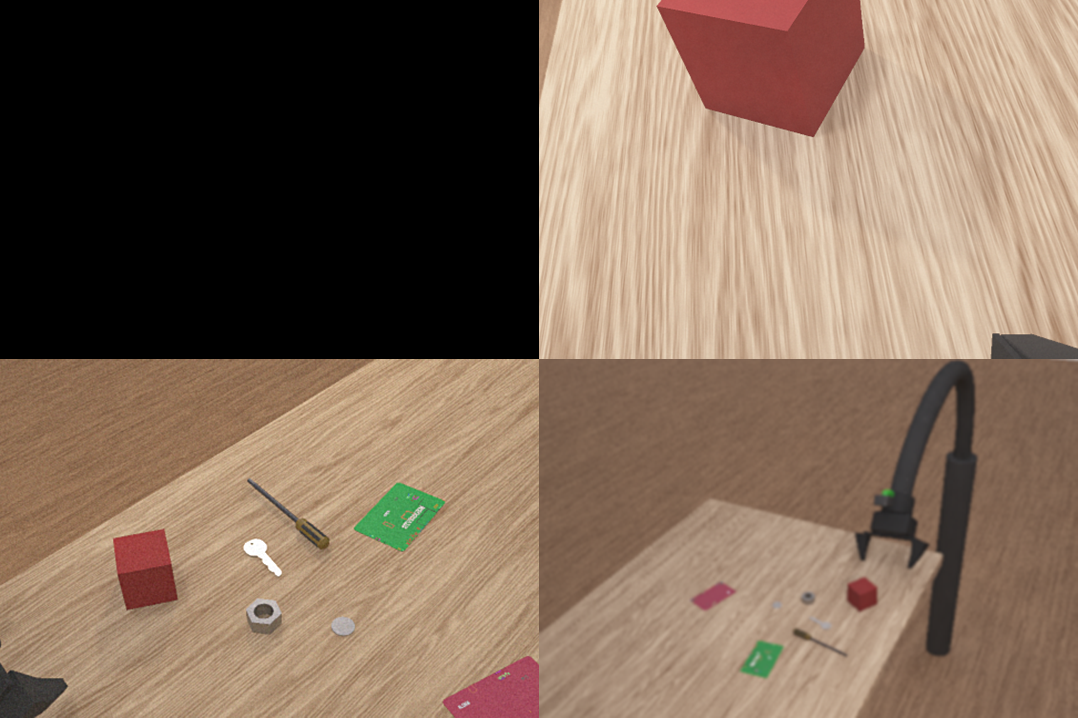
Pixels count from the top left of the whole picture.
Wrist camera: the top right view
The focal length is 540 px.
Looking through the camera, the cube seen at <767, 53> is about 15.6 centimeters away.
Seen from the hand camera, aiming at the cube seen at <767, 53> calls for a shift up.
